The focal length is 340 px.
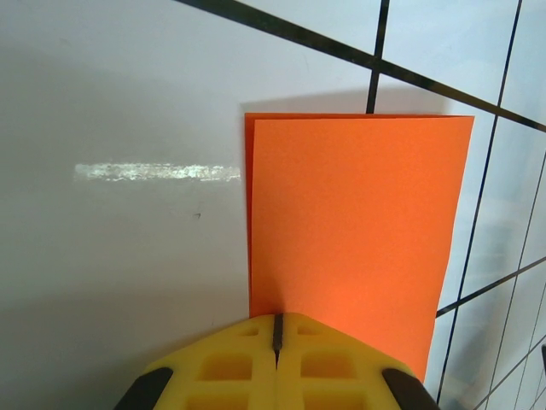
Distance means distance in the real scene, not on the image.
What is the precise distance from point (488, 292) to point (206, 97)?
0.218m

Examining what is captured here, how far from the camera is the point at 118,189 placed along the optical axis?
6.2 cm

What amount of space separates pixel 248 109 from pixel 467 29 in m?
0.107

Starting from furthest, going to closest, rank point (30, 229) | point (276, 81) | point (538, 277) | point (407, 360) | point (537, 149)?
point (538, 277), point (537, 149), point (407, 360), point (276, 81), point (30, 229)

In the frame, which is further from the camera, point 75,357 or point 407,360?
point 407,360

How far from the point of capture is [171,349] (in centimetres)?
7.5

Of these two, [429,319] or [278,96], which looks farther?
[429,319]

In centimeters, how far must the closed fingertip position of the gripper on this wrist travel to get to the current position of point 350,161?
5.2

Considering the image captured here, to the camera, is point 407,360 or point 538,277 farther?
point 538,277

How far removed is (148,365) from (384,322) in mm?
90

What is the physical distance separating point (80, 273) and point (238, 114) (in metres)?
0.044

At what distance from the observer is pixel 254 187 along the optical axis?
79 mm

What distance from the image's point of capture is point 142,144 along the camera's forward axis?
0.205ft

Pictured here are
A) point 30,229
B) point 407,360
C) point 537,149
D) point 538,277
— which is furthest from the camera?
point 538,277

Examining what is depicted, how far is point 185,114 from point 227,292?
0.139 feet

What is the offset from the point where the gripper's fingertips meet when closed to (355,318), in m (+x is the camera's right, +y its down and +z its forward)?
(0.027, 0.004, 0.022)

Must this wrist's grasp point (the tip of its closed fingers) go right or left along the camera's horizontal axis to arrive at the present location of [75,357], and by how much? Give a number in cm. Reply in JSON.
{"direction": "left", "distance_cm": 3.8}

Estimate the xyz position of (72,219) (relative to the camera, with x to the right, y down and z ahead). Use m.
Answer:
(-0.034, 0.002, 0.058)

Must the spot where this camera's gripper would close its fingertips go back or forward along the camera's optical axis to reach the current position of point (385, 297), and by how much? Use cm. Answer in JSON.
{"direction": "forward", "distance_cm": 3.2}

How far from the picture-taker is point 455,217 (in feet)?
0.489

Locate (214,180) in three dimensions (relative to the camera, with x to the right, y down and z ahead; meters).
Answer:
(-0.012, -0.006, 0.074)

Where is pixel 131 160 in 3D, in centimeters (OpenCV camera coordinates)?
(-2.6, -0.9, 6.2)

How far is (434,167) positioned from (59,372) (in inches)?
5.05

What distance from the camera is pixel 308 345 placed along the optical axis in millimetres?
72

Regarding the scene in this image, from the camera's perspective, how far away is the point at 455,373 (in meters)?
0.201

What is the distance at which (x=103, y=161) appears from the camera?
5.9 centimetres

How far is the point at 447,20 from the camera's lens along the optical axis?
0.388 ft
